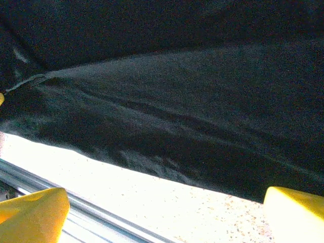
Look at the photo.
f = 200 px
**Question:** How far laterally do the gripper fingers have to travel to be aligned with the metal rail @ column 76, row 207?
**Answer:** left by 14.3 cm

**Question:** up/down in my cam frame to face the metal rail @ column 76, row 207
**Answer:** down

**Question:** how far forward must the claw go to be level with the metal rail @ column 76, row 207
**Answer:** 15.7 cm

